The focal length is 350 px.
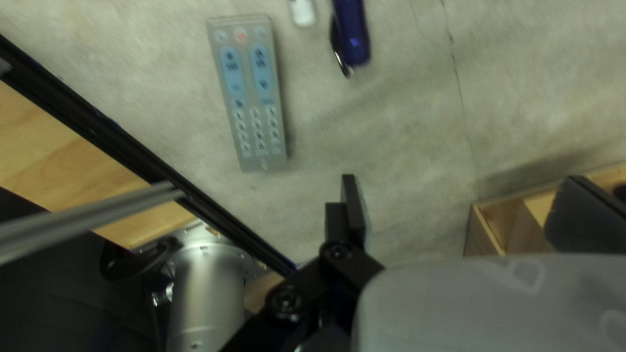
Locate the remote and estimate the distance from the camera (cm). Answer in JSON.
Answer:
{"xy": [248, 98], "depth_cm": 30.0}

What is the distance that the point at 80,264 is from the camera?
0.499m

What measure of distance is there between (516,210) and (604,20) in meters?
0.257

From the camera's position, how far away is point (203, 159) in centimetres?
37.5

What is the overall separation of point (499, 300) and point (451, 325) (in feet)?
0.041

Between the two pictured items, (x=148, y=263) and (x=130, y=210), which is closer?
(x=130, y=210)

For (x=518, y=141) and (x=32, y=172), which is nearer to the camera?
(x=32, y=172)

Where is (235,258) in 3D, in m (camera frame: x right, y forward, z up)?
(-0.110, 0.494, -0.116)

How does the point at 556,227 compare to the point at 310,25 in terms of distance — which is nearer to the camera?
the point at 556,227

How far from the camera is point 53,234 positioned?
9.25 inches

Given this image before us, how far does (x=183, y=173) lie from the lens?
38.7 cm

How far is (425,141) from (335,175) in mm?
113

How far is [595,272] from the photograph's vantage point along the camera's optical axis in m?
0.077

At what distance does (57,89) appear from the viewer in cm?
28.2

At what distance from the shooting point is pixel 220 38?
263 millimetres

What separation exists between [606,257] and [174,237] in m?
0.470

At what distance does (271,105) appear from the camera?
307 millimetres

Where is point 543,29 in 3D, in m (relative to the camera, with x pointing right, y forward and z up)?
(0.212, 0.321, 0.136)
